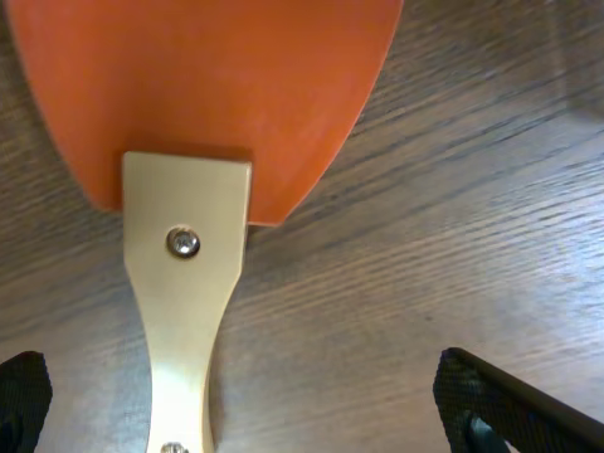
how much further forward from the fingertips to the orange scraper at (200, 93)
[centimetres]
Roughly 3.6 cm.
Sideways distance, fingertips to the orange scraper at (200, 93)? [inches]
0.4 in to the left, approximately.
